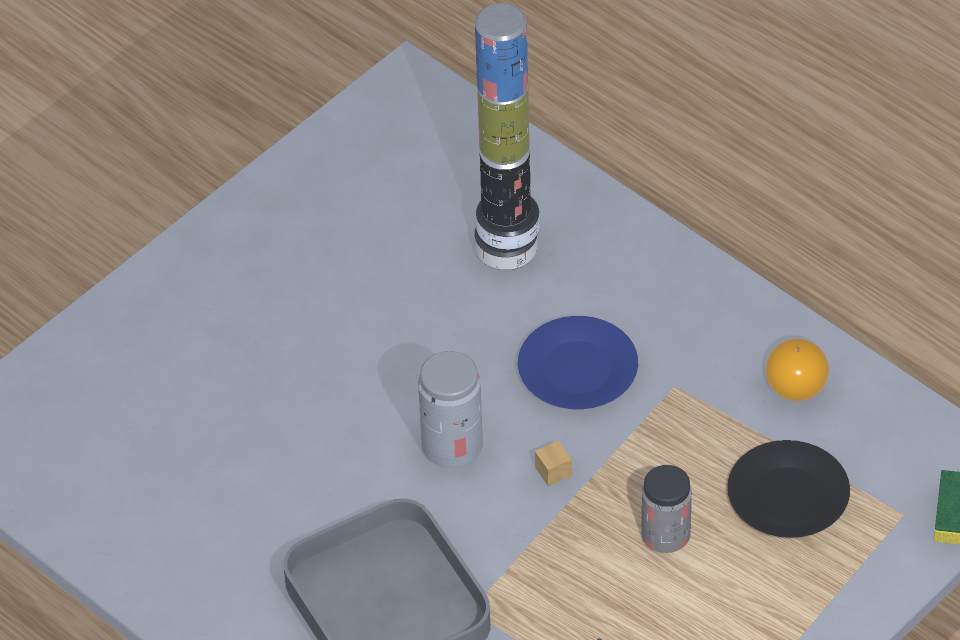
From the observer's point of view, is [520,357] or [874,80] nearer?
[520,357]

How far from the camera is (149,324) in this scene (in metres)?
5.317

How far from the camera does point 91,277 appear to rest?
623.6 centimetres

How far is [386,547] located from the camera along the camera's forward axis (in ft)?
16.626

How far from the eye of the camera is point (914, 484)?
511.7 cm

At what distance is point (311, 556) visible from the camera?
16.600 ft

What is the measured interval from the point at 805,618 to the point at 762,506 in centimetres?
17.9

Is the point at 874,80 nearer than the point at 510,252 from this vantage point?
No

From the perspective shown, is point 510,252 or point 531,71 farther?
point 531,71

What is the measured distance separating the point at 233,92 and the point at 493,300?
1.273 m

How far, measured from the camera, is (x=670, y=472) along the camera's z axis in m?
4.996

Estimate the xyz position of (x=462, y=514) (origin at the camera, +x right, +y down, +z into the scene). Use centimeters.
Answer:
(-2.2, 24.9, 510.3)

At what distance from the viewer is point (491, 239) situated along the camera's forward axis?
5.328 metres

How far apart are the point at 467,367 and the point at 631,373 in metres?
0.271

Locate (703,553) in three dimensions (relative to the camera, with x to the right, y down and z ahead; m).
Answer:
(0.283, 0.296, 5.054)

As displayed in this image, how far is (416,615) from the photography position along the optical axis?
4.999 m

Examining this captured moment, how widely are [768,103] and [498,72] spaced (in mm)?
1426
